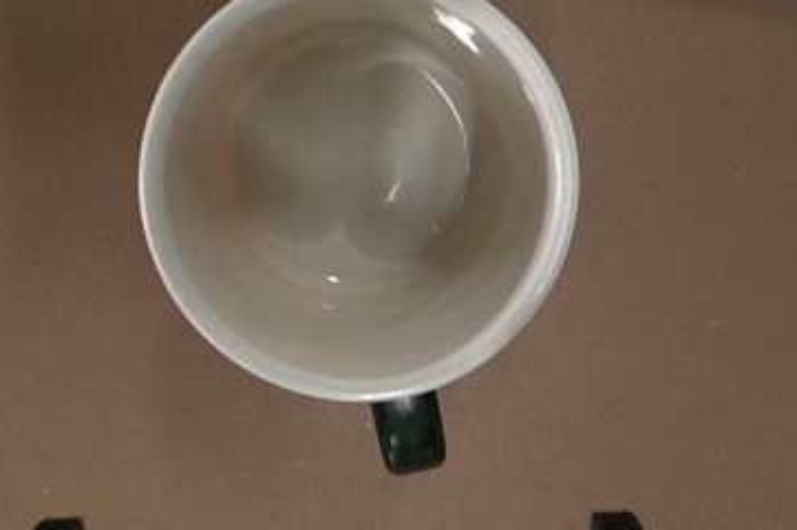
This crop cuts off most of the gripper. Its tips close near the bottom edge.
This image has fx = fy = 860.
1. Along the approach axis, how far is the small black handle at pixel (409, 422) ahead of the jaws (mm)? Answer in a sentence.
Moving straight along its axis, the tool tip reaches the level of the small black handle at pixel (409, 422) after 48 millimetres.
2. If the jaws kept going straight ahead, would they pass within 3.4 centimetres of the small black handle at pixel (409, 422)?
yes
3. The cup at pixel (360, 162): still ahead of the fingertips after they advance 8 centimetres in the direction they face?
yes
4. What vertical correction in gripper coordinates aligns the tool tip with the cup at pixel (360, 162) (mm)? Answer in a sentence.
The TCP, moving up or down in the end effector's frame to center on the cup at pixel (360, 162), needs to go 64 millimetres up.
